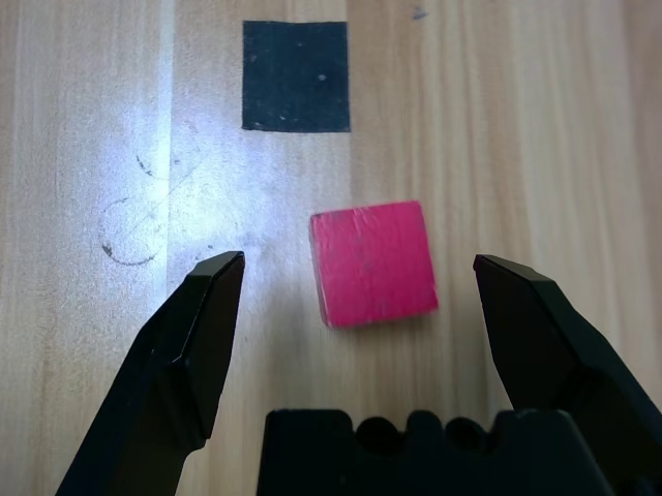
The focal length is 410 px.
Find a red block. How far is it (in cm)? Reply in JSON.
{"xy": [374, 264], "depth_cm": 14.2}
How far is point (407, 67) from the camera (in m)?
0.193
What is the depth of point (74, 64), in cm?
18.2
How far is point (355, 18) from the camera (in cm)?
19.5
